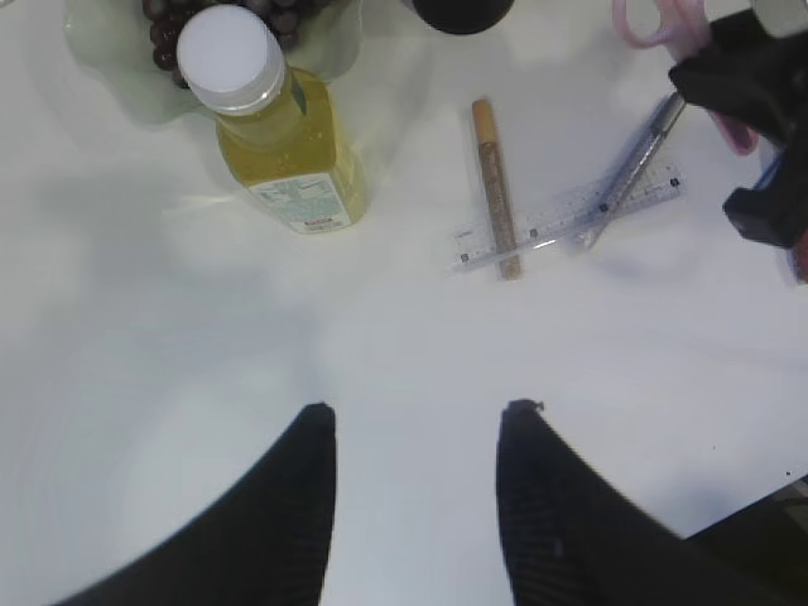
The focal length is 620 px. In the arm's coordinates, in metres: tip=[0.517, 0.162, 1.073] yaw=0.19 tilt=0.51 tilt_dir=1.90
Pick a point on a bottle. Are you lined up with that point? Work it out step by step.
Bottle: at (284, 148)
Spot straight below the gripper: (444, 392)
Offset right in the image ≈ -0.074 m
Offset up in the image ≈ 0.121 m
Image right, in the arm's axes = (cos(yaw), sin(yaw)) = (cos(0.19), sin(0.19)) = (0.982, 0.189)
Image up, in the arm's axes = (-sin(yaw), cos(yaw)) = (-0.189, 0.982)
Move = offset right × image right + offset up × image up = -0.074 × (0.982, 0.189) + 0.121 × (-0.189, 0.982) = (-0.096, 0.105) m
New position = tip + move = (0.517, 0.162) + (-0.096, 0.105) = (0.421, 0.267) m
Length of the move = √((-0.096)² + 0.105²) = 0.142 m
Lined up (within 0.02 m)? 0.142 ≥ 0.02, so no
